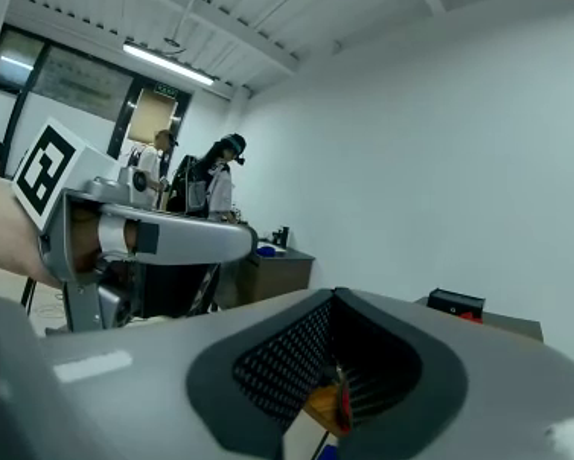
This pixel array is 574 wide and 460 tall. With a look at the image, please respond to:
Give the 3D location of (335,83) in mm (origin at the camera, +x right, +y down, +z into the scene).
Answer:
(430, -1416, 1892)

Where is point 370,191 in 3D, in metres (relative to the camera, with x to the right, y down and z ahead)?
(0.578, -0.261, 1.507)

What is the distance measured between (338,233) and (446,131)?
1.05 metres

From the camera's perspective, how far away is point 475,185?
0.93 meters

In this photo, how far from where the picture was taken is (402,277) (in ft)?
4.19

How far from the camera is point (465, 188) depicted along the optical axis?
97.9 centimetres

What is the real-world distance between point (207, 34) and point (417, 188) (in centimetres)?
309.7

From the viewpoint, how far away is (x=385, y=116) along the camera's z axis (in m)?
1.42

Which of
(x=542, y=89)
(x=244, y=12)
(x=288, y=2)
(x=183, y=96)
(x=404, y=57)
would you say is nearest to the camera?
(x=542, y=89)

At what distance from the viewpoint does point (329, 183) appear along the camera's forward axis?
184.3 centimetres

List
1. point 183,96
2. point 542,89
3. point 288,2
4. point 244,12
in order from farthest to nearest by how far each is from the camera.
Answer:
point 183,96 > point 244,12 > point 288,2 > point 542,89

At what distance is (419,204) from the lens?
3.953 ft

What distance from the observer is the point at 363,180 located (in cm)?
156.7

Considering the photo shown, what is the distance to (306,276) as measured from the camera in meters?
1.92

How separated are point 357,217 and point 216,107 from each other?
3.65 m

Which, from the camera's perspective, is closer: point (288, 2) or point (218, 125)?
point (288, 2)

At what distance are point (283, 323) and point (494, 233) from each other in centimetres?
126.9

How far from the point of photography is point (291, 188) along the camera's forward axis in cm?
226.7

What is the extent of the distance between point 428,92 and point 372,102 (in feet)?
1.57

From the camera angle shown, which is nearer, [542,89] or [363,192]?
[542,89]

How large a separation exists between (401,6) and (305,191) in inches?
74.74

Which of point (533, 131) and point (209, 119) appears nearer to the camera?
point (533, 131)

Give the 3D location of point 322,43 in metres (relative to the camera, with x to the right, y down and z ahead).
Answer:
(0.306, -2.058, 2.012)
